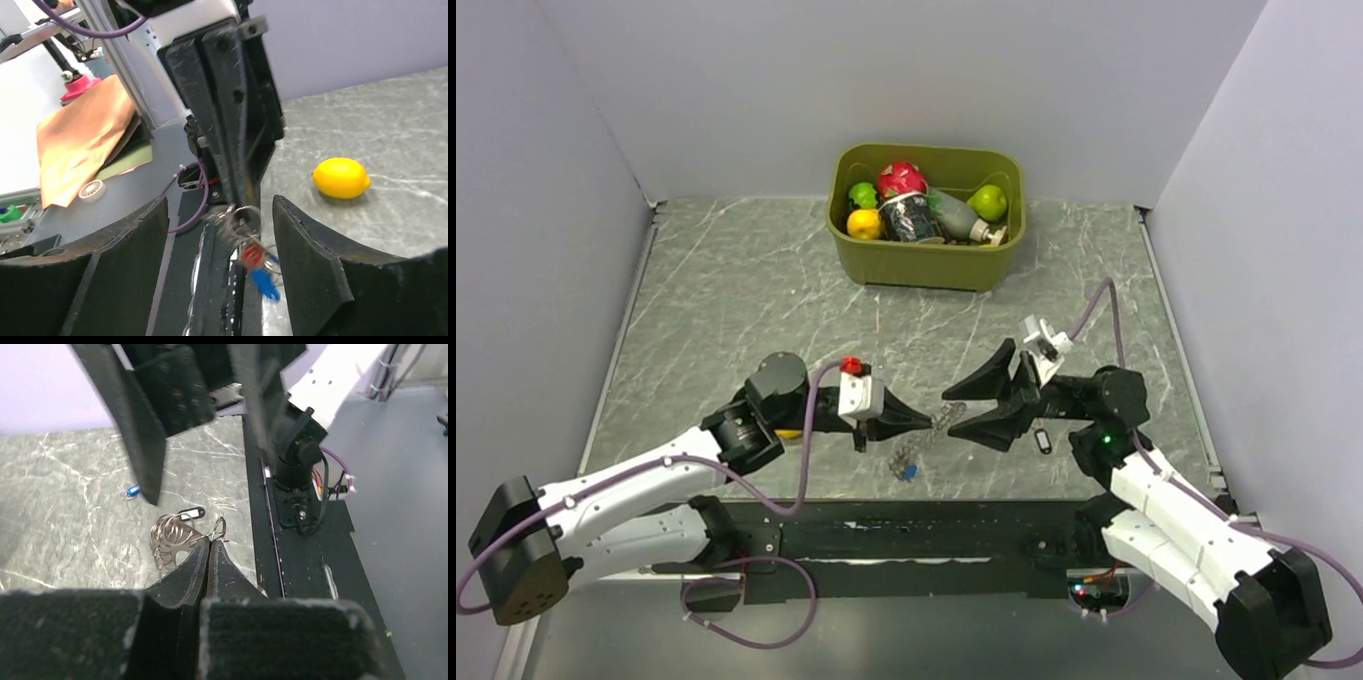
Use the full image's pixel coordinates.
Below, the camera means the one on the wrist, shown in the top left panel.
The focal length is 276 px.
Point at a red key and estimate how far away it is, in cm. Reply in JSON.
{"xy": [251, 254], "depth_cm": 18.6}
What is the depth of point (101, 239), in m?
0.086
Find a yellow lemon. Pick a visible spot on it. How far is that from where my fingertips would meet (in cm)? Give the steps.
Where the fingertips would meet: pixel (219, 200), depth ≈ 14.9 cm
Yellow lemon: pixel (342, 177), depth ≈ 43.2 cm
Ahead = object depth - fingertip depth = 43.2 - 14.9 = 28.3 cm
Right of the fingertips ≈ 18.4 cm
Down from the fingertips ≈ -0.2 cm
Total distance = √(ahead² + right² + down²) = √(28.3² + 18.4² + (-0.2)²) = 33.8 cm
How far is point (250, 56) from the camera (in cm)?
19.8
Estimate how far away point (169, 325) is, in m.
0.383
